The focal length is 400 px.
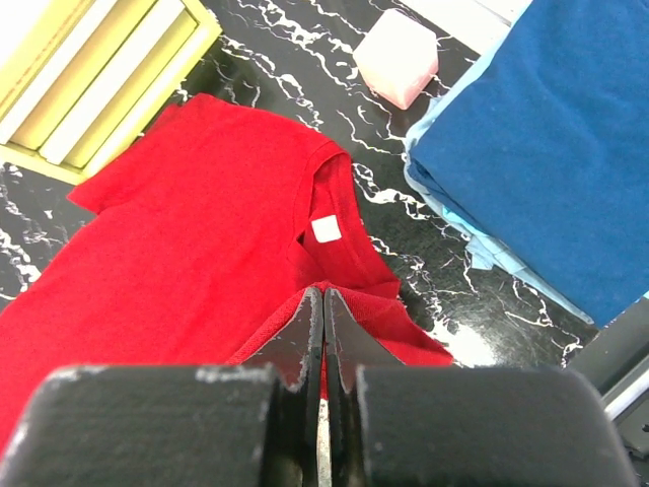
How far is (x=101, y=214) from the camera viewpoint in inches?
19.97

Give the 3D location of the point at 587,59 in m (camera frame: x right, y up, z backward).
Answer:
(0.200, 0.145, -0.303)

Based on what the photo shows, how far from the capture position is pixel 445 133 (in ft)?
1.047

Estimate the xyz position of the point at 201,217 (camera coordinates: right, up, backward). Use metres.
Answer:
(-0.152, 0.036, -0.474)

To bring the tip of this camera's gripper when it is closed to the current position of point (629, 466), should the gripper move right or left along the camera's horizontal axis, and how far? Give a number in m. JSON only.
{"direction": "right", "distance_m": 0.025}

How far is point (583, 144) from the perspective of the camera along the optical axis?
302mm

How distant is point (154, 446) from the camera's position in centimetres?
3.0

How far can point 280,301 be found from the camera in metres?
0.434

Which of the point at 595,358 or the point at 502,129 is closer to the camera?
the point at 502,129

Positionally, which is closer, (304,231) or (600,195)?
(600,195)

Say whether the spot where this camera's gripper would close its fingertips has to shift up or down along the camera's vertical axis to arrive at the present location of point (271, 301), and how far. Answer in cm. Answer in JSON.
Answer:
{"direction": "down", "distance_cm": 4.0}

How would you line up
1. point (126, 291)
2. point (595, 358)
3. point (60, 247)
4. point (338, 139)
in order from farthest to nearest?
point (60, 247), point (126, 291), point (338, 139), point (595, 358)

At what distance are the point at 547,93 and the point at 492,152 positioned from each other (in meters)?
0.063

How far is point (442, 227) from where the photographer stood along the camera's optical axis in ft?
1.313

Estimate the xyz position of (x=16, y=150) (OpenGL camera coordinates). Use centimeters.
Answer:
(-33.7, 10.5, -42.4)

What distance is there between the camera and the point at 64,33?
0.382 metres

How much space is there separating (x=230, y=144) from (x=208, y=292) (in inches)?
7.02

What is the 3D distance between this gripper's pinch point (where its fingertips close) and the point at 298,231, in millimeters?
285

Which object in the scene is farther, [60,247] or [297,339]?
[60,247]

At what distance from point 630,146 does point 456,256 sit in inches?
6.42

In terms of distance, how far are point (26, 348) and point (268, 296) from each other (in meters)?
0.345

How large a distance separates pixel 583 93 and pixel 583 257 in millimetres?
127

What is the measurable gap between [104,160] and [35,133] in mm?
87

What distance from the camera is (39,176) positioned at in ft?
1.860

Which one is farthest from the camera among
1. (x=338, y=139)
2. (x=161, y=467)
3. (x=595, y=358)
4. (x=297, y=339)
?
(x=338, y=139)

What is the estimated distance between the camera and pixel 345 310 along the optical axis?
0.388ft

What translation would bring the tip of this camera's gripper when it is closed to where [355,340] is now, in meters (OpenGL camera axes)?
(0.008, -0.003, 0.054)
